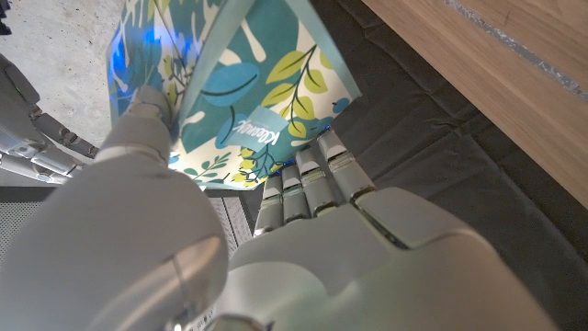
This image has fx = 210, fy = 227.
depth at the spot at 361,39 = 691 mm
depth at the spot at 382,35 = 653 mm
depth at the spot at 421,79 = 579 mm
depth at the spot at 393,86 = 618 mm
